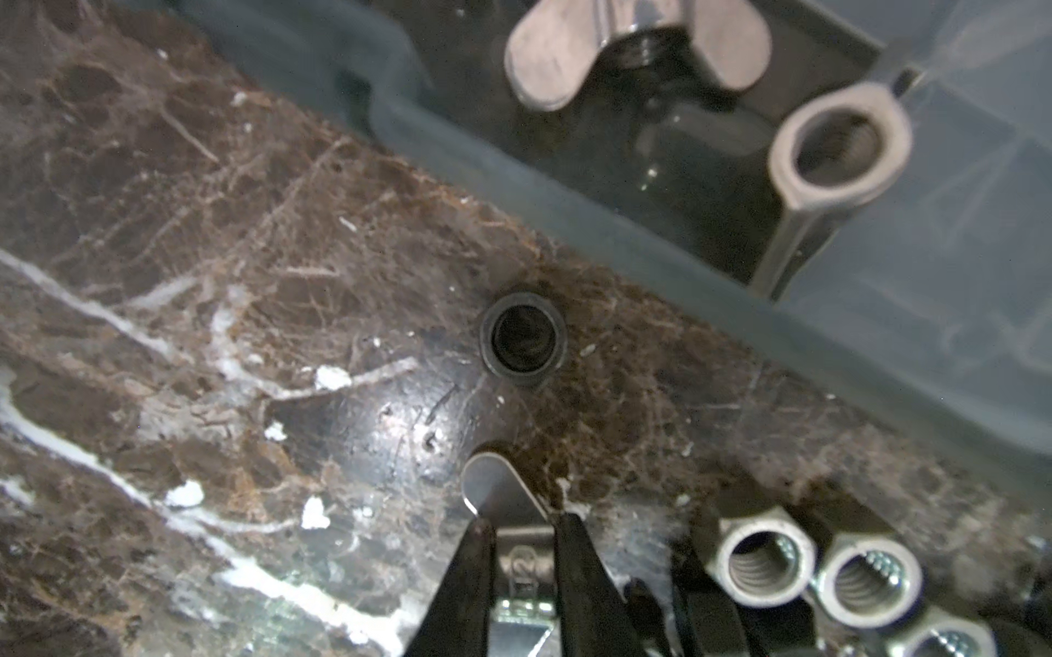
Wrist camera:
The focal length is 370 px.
**8 mm wide hole, the black nut near (524,338) pass or not**
no

**How much distance separates the camera from the wing nut near (495,483)? Answer in mm. Number only.**
98

**Distance between the black nut near (524,338) and the wing nut near (495,483) please
Answer in mm. Number only.**
37

